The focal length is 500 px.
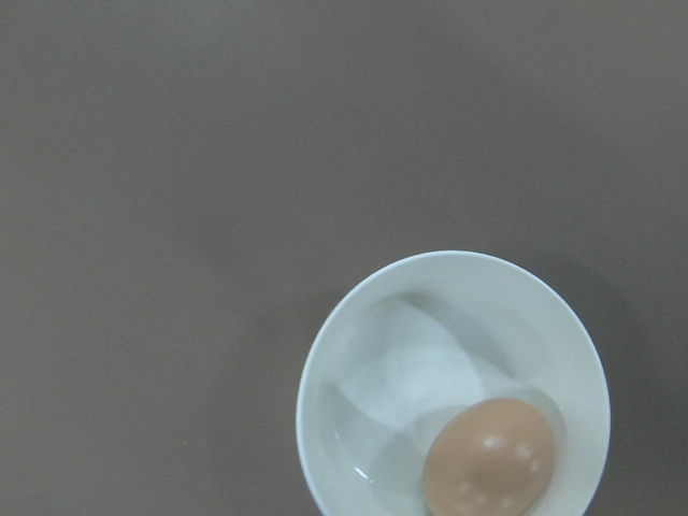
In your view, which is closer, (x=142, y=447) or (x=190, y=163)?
(x=142, y=447)

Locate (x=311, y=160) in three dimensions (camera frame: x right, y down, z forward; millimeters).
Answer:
(-16, -48, 240)

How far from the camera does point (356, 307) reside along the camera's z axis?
0.205 meters

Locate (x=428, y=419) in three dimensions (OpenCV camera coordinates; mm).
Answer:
(37, 71, 222)

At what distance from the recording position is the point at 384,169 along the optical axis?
9.57 inches

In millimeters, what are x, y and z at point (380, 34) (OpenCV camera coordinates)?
(18, -115, 255)

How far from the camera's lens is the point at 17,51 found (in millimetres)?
232

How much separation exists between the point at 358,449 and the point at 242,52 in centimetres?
19.4

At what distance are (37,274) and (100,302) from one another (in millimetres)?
30

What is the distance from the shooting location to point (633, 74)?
0.269 m

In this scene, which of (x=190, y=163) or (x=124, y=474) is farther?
(x=190, y=163)

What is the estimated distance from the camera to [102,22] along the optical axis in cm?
23.9

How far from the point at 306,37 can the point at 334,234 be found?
10.2 cm

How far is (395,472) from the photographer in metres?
0.216

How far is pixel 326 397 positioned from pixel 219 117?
0.139 metres

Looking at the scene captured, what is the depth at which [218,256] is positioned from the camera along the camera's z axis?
22.7 centimetres

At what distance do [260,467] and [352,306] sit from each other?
0.269 feet

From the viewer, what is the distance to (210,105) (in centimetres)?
23.8

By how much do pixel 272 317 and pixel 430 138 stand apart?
0.117 m

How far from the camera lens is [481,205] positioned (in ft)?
0.807
